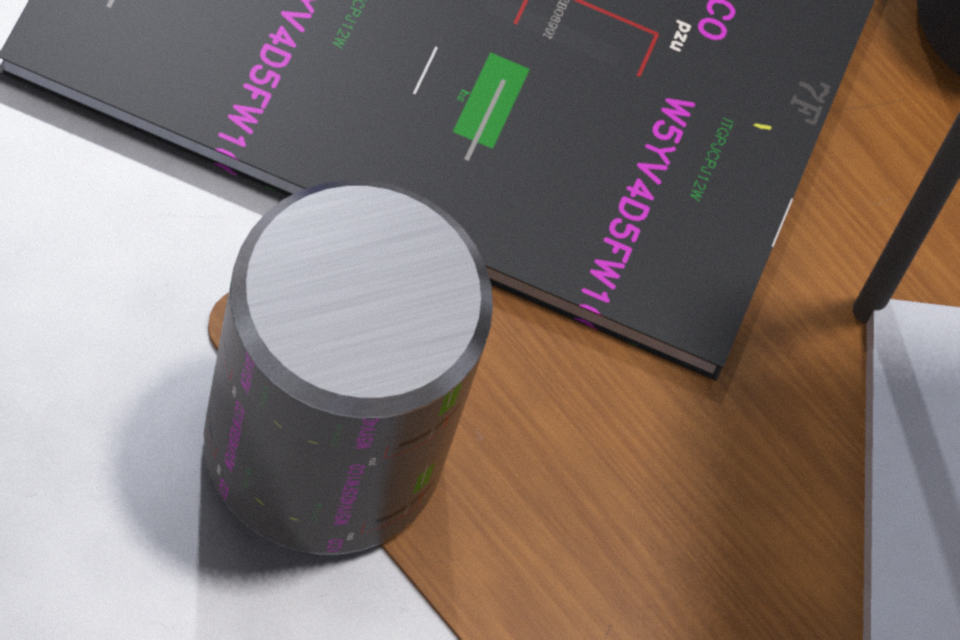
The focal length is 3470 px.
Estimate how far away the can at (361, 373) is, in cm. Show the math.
Real span ≈ 7.3 cm
Edges: (222, 327), (463, 407)
Span in pixels = √((463 − 222)² + (407 − 327)²) = 254 px
Depth = focal length × real span / span in pixels = 3470 × 7.3 / 254 = 99.7 cm
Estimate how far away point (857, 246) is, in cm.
112.6
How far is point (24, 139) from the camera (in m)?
1.101
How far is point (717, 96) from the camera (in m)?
1.130
